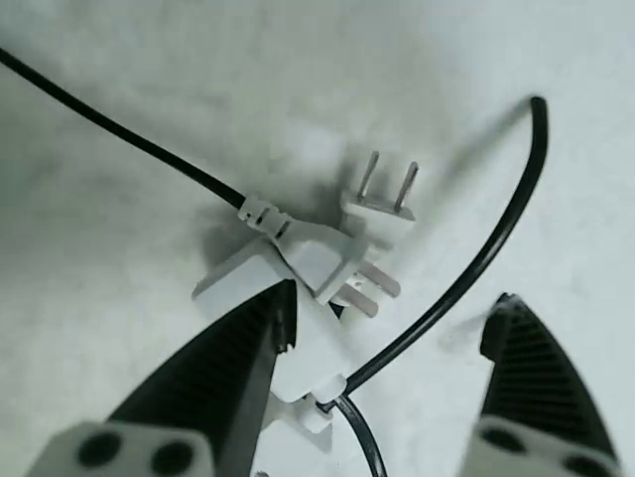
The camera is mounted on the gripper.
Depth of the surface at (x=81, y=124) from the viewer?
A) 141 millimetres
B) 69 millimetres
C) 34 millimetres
A

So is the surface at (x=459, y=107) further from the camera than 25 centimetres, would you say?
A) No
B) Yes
A

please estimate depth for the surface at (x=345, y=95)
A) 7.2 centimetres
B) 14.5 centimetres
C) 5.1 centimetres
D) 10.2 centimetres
B

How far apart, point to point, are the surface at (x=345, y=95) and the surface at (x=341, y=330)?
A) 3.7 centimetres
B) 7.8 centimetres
B

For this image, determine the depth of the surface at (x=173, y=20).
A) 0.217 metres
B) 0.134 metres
B

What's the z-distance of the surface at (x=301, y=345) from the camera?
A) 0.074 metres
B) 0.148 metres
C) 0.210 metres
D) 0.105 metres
B

